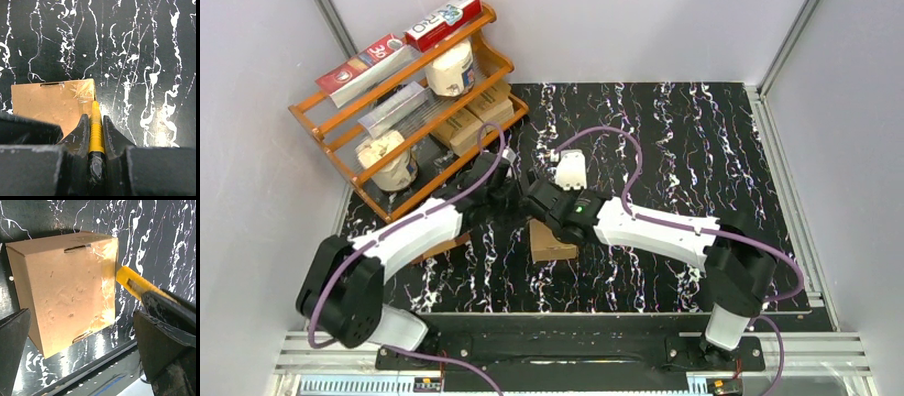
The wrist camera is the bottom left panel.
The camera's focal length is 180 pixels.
right shift needed to reach the knife @ column 131, row 281?
Yes
need to line the fingers up with the box @ column 66, row 288, which way, left or right?
Left
At what distance from the camera does the knife @ column 131, row 281 appear, in millimeters?
185 mm
Forward gap along the approach axis between gripper tips and the box @ column 66, row 288, in millimeters?
31 mm
